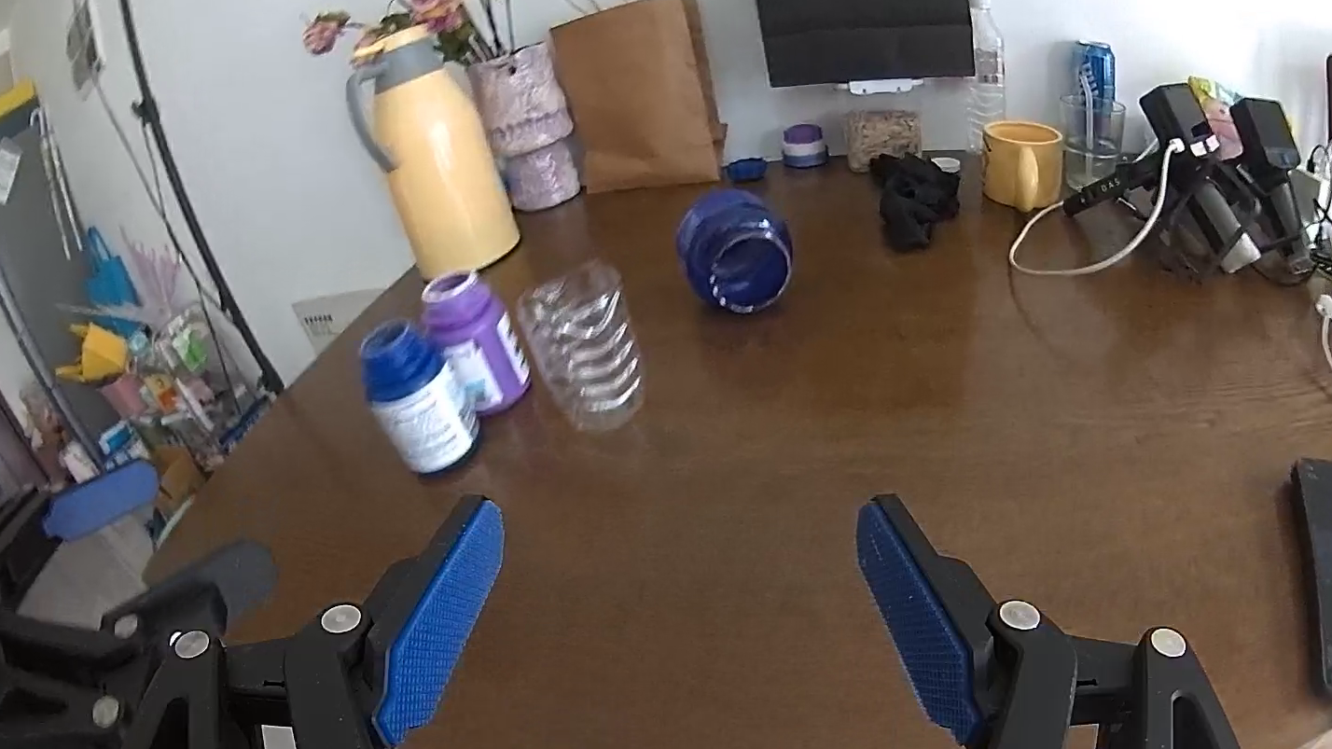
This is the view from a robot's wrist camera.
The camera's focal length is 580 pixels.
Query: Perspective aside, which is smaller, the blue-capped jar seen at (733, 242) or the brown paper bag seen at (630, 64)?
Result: The blue-capped jar
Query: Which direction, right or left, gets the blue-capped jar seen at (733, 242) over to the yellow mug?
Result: Right
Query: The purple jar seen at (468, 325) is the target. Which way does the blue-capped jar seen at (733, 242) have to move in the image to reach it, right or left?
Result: Left
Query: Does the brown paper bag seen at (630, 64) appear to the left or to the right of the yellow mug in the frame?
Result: Left
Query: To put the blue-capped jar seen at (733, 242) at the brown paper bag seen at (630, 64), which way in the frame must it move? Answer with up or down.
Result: Up
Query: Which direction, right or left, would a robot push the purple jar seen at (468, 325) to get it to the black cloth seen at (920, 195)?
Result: Right
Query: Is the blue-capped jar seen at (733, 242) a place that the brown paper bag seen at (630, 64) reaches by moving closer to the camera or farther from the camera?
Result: Closer
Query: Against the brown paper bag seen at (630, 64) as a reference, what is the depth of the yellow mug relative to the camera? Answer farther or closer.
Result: Closer
